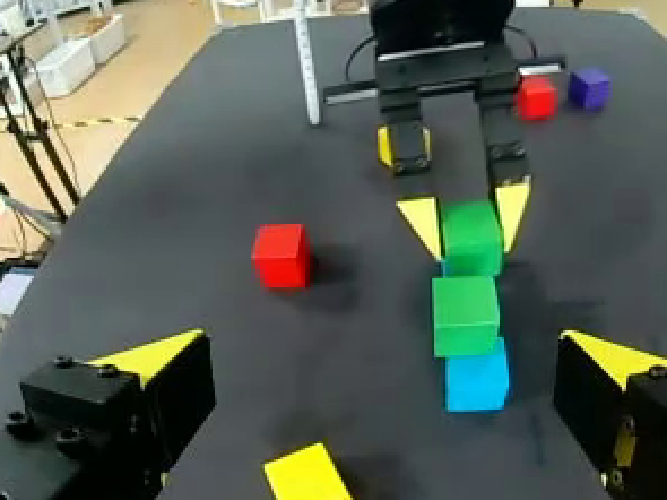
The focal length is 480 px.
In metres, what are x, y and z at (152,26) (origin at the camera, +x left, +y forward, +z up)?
(1.483, 3.281, 1.680)

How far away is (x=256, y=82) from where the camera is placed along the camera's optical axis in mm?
539

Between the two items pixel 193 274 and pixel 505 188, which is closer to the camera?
pixel 505 188

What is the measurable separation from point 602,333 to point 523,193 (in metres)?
0.10

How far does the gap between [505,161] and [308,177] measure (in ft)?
0.65

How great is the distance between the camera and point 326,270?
0.33 m

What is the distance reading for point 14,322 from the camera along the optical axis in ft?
1.07

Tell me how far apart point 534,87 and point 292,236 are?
0.880 feet

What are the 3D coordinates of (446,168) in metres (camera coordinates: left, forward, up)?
(-0.093, 0.382, 0.066)

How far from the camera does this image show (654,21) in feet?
7.46

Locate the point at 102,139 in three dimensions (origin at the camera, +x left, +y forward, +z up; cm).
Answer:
(116.2, 214.2, 50.0)

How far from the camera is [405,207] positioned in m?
0.25

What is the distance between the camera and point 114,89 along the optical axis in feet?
8.32

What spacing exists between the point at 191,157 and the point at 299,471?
33.3cm

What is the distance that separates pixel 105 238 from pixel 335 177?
20.8 cm

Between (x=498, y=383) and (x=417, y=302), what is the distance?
0.291 ft

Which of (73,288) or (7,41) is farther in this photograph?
(7,41)

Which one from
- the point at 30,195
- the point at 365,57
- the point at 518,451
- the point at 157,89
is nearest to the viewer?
the point at 518,451

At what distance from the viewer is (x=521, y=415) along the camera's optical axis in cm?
23.1

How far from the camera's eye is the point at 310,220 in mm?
363

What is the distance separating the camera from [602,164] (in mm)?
353

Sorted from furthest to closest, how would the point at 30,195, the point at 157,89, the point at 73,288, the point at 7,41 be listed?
the point at 157,89 > the point at 30,195 > the point at 7,41 > the point at 73,288

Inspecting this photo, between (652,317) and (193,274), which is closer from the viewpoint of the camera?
(652,317)
